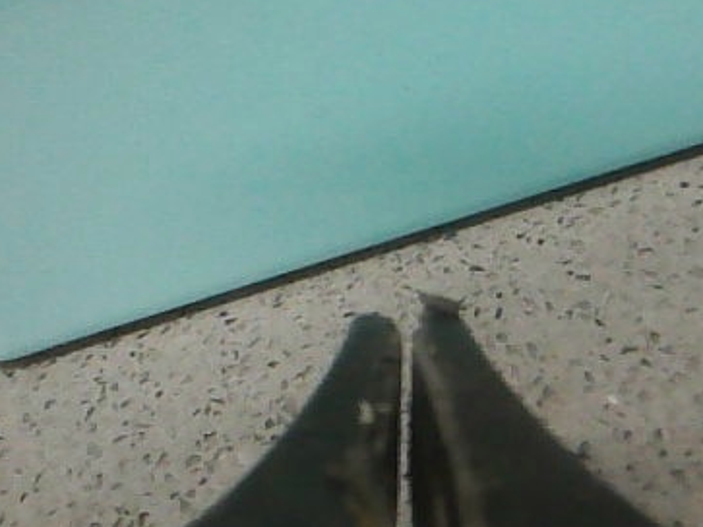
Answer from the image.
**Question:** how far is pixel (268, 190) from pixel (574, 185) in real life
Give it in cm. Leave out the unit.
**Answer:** 6.4

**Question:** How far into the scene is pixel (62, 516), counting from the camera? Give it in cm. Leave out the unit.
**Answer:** 17.8

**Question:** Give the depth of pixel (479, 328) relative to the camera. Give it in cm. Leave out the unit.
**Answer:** 17.9

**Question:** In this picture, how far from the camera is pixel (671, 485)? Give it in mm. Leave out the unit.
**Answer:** 147

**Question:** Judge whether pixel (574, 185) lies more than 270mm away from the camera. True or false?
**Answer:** False

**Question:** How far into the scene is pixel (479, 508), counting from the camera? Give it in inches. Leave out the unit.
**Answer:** 2.8

